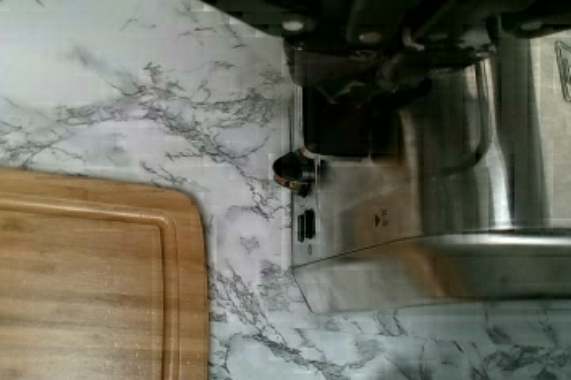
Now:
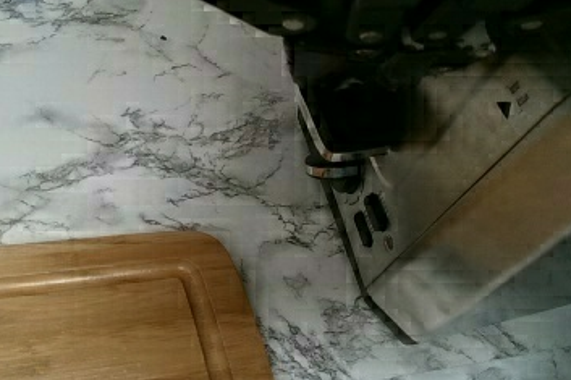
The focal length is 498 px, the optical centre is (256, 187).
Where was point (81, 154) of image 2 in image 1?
[104, 98]
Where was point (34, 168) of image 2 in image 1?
[65, 103]
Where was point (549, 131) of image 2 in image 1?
[393, 249]
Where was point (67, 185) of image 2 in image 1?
[89, 123]
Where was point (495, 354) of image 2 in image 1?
[380, 331]
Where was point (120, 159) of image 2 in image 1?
[135, 109]
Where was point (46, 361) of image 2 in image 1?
[53, 265]
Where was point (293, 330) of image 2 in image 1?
[236, 278]
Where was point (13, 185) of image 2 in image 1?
[47, 114]
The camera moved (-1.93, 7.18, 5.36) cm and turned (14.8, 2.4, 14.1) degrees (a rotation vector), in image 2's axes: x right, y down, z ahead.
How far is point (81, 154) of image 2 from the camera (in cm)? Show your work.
Same point in image 1: (104, 98)
Lens distortion: small
Corrected for the turn = (104, 98) rotated by (-14.8, -2.4, -14.1) degrees = (80, 269)
Shift in y = 269 − 154 = 115 px
Pixels from centre = 269 − 187 = 82 px
Depth = (focal length × move down − pixels from centre × move ahead) ÷ shift = (498 × 7.18 − 82 × 5.36) ÷ 115 = (3575.64 − 439.52) ÷ 115 = 3136.12 ÷ 115 = 27.3 cm
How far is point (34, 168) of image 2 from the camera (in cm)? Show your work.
Same point in image 1: (65, 103)
Lens distortion: small
Corrected for the turn = (65, 103) rotated by (-14.8, -2.4, -14.1) degrees = (41, 284)
Shift in y = 284 − 168 = 116 px
Pixels from centre = 284 − 187 = 97 px
Depth = (focal length × move down − pixels from centre × move ahead) ÷ shift = (498 × 7.18 − 97 × 5.36) ÷ 116 = (3575.64 − 519.92) ÷ 116 = 3055.72 ÷ 116 = 26.3 cm
